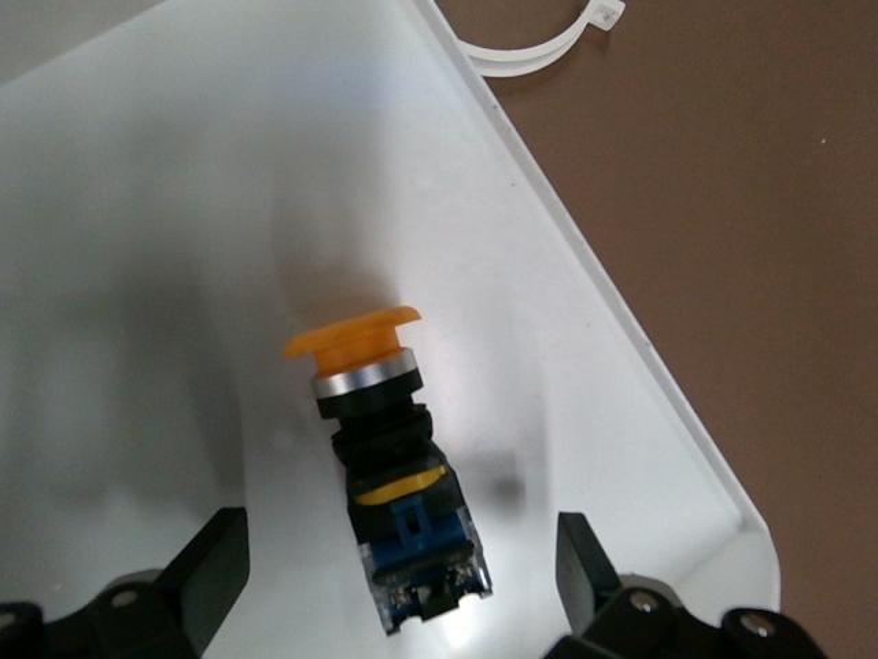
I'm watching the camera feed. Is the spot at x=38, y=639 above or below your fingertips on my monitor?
Below.

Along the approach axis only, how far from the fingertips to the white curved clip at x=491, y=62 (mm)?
About 238 millimetres.

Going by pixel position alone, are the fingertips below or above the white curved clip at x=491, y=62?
Below.

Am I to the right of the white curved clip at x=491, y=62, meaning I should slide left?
No.

